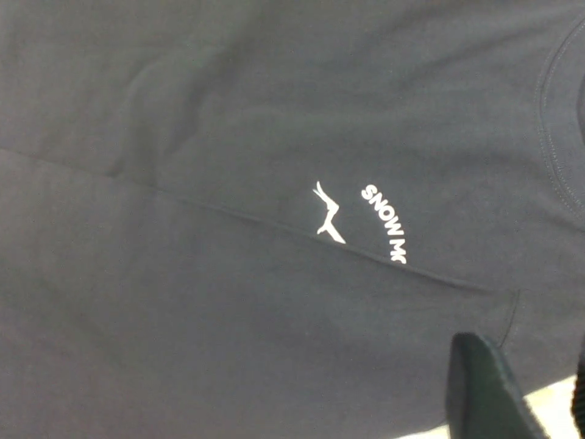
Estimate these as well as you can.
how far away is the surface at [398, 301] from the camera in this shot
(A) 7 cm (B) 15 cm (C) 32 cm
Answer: C
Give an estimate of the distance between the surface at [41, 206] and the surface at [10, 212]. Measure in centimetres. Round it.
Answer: 2 cm
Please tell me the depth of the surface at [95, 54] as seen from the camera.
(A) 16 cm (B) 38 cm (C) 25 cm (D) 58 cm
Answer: B
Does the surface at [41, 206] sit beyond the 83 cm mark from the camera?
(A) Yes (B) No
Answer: B
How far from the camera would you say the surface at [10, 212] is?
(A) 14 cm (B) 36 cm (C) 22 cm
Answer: B
